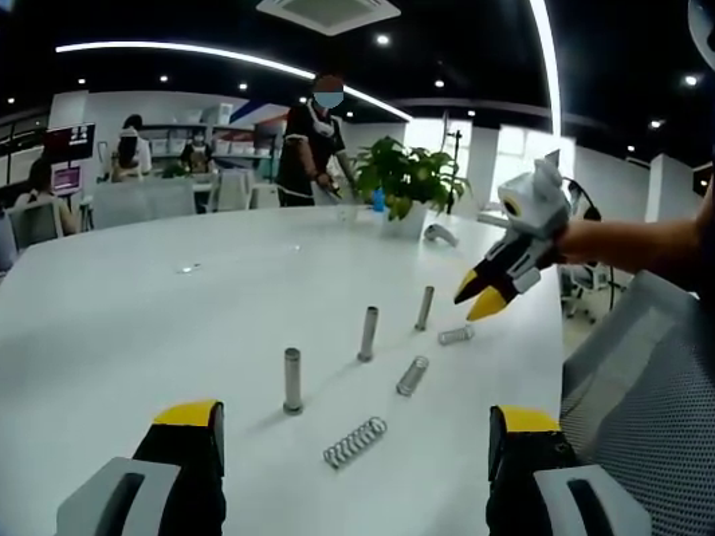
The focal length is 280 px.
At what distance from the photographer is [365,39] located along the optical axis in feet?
9.485

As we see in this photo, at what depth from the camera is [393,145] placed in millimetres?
858

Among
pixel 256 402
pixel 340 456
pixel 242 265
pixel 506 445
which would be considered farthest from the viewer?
pixel 242 265

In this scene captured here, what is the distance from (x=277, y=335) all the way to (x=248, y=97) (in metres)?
5.189

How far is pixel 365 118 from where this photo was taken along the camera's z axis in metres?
5.485

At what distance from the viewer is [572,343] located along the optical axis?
1.875 m

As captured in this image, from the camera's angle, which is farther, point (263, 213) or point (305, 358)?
point (263, 213)

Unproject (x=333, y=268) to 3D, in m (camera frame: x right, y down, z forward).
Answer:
(-0.047, 0.001, 0.546)

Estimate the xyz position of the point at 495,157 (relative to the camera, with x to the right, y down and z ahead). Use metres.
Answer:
(2.492, -2.031, 4.453)

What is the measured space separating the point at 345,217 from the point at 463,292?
633mm

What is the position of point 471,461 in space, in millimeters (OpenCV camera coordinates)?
(84, 144, 163)

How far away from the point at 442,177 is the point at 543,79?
12.399 feet

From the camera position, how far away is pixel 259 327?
316 millimetres

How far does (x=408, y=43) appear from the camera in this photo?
284.9 cm

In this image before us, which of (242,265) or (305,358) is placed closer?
(305,358)

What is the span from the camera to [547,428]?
0.074 metres

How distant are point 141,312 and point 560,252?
20.64 inches

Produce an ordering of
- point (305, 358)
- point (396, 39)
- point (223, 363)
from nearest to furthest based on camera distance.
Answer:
point (223, 363)
point (305, 358)
point (396, 39)

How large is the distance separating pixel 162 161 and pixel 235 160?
1286mm

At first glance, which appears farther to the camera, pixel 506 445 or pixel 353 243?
pixel 353 243

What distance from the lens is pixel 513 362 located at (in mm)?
294

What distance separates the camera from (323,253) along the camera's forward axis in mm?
642

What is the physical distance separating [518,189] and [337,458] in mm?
306
